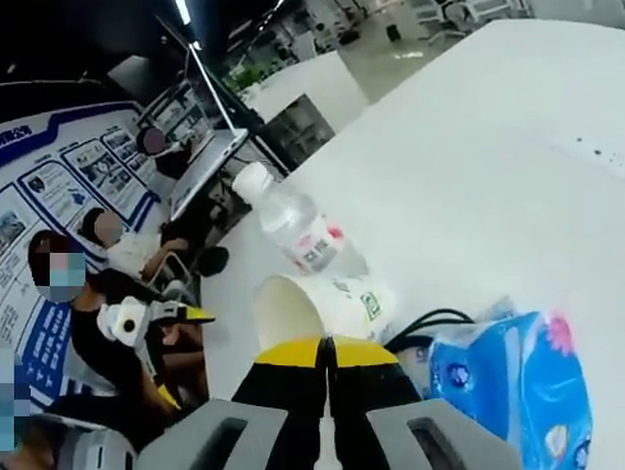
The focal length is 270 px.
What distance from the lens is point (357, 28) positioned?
3.906 metres

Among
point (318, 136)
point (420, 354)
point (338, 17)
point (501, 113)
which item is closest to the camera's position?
point (420, 354)

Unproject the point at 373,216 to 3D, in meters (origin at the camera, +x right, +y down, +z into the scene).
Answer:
(0.083, -0.025, 0.362)

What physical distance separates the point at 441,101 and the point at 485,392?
19.57 inches

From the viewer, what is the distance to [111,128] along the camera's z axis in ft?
8.642

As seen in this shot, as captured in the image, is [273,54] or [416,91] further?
[273,54]

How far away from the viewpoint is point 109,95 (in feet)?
9.267

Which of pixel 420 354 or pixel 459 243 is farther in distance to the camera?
pixel 459 243

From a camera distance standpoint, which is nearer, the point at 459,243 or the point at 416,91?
the point at 459,243

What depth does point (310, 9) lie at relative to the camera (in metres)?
3.734

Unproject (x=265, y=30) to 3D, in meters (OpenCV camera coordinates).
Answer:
(-0.919, -3.827, 3.959)

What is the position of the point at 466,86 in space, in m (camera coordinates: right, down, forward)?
(0.302, -0.289, 0.410)

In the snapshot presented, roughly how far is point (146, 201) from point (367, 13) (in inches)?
182.00

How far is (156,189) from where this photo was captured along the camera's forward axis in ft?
9.550

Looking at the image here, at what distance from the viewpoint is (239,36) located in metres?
3.943

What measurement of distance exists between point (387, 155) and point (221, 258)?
39.0cm

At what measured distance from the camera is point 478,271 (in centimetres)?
22.0

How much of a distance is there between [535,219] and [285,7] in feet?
18.167

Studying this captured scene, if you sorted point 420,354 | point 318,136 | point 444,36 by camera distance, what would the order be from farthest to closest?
point 444,36 → point 318,136 → point 420,354

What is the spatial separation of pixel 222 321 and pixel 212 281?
0.136m

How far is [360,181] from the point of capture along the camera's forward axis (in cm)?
43.1

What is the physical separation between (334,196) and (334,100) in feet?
5.458

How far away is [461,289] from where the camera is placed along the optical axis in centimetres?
22.3
